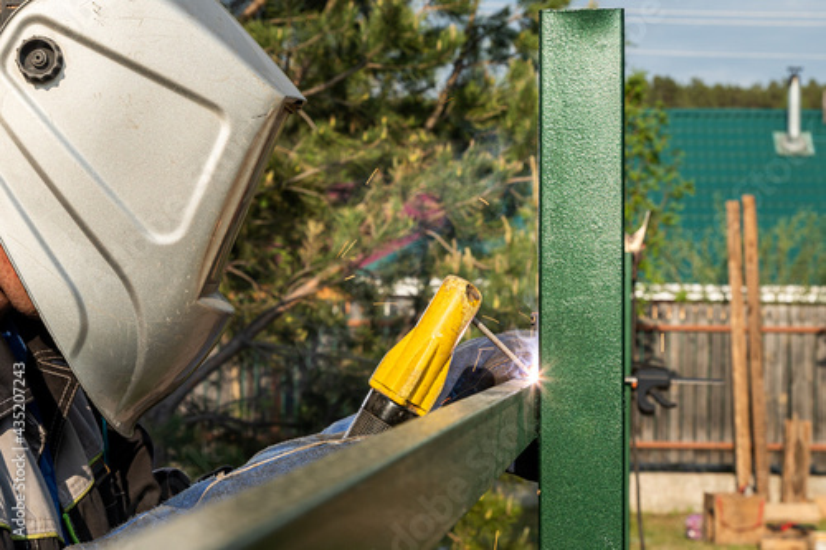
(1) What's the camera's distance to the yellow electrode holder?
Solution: The yellow electrode holder sits about 1.22 metres away.
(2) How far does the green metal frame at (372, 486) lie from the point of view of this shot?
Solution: The camera is 0.97 metres from the green metal frame at (372, 486).
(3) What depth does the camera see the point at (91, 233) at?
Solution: Around 1.27 metres.
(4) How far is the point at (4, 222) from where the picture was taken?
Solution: Roughly 1.26 metres.
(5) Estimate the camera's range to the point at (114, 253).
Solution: Close to 1.28 metres.
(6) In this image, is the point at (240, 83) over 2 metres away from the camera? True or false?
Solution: False.
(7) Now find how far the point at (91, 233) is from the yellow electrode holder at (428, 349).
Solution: Around 0.32 metres.
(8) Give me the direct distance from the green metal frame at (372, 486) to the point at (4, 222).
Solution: Close to 0.48 metres.
